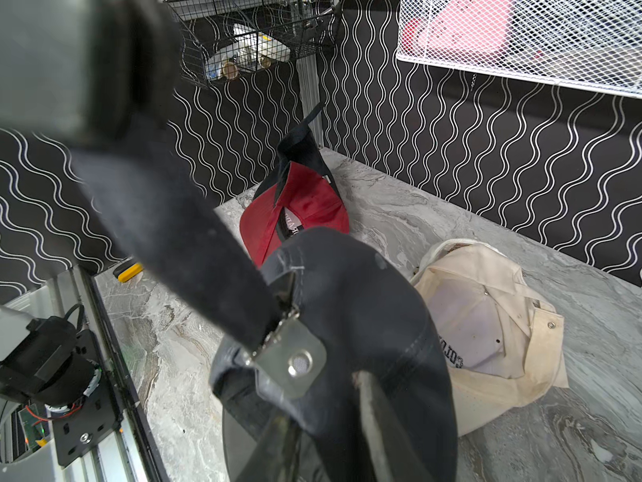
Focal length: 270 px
| farther item, point <641, 23> vs the shiny buckle at <294, 367> | Point <641, 23> |
| farther item, point <490, 227> vs point <608, 413> | Point <490, 227> |
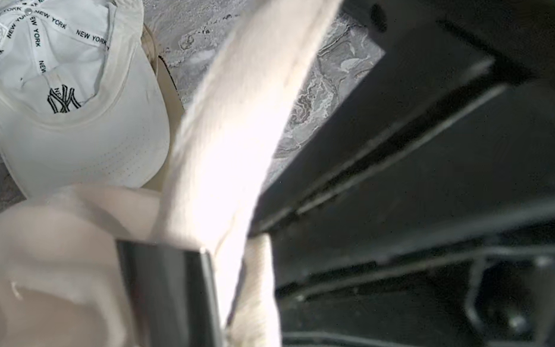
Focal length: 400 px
| farther item, point <212, 24> vs point <344, 345> | Point <212, 24> |
| farther item, point <270, 88> vs point <4, 111> | Point <4, 111> |
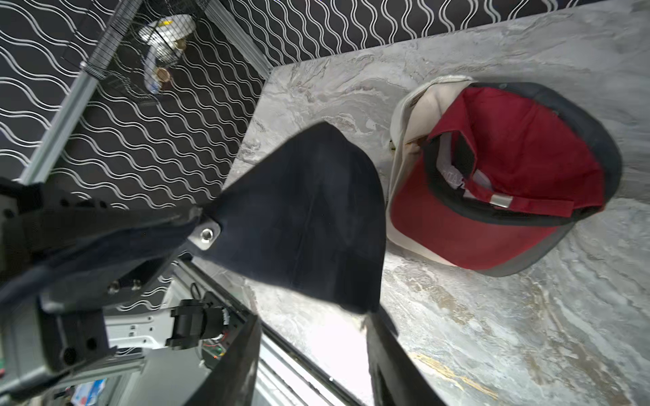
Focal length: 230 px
| farther item, point <521, 15> vs point <126, 198> | Point <126, 198> |
| farther item, the red cap at <509, 168> vs point <267, 139> | Point <267, 139> |
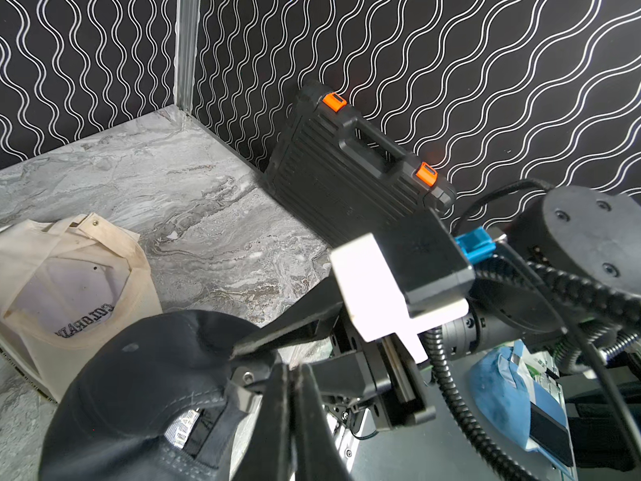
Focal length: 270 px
| farther item, the small metal buckle at <246, 377> vs point <187, 35> | Point <187, 35> |
| farther item, point <316, 391> vs point <135, 448> | Point <135, 448> |
